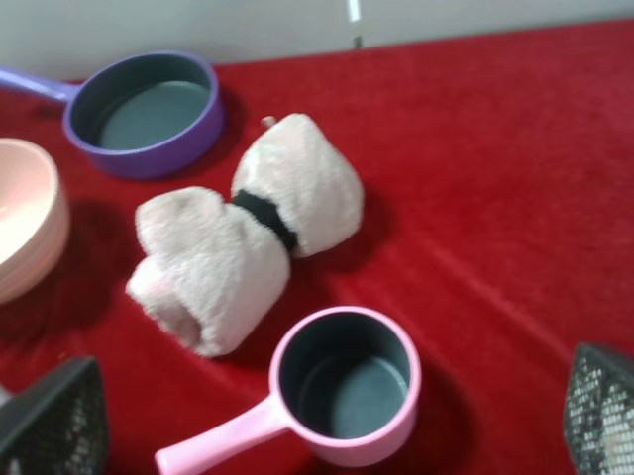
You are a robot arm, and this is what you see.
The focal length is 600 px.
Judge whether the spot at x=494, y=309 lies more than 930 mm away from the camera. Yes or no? no
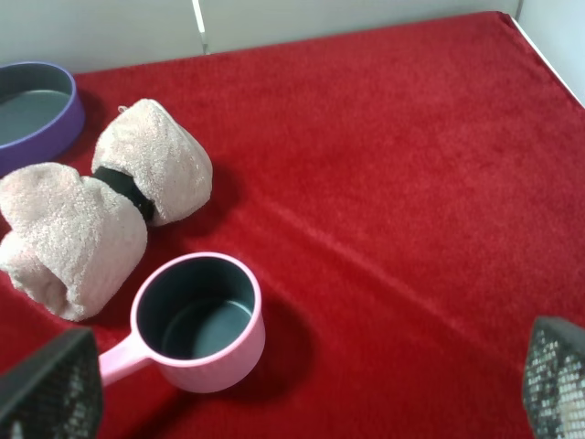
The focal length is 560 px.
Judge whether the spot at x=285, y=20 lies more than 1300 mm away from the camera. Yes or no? no
